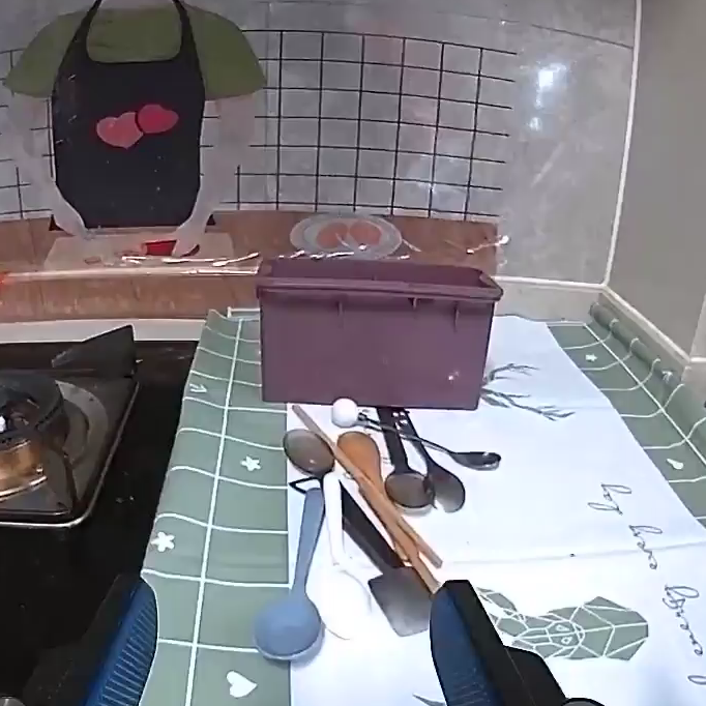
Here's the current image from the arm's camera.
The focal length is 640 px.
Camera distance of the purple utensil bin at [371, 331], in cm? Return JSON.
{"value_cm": 49.2}
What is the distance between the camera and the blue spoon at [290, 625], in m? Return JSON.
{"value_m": 0.326}
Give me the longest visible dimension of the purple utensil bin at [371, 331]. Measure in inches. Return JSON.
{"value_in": 7.2}
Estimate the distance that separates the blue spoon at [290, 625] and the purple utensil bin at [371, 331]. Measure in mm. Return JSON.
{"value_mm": 251}
